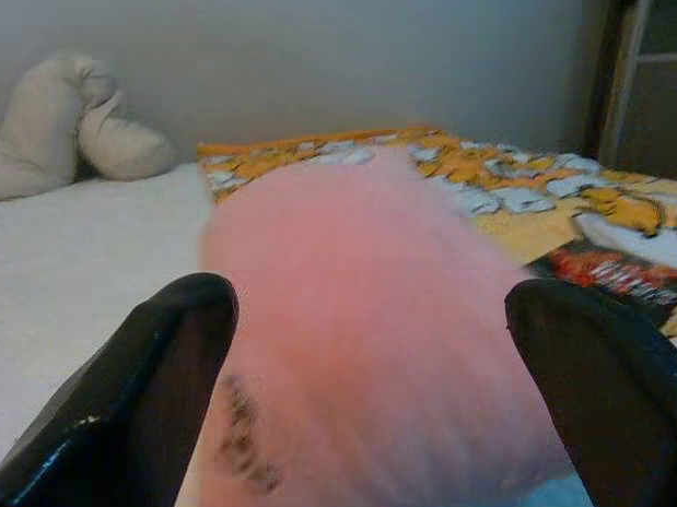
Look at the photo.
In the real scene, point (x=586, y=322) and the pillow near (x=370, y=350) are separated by 0.15 m, point to point.
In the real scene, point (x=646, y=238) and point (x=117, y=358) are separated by 0.61 m, point to point.
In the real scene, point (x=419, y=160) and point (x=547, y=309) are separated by 1.02 m, point to point.
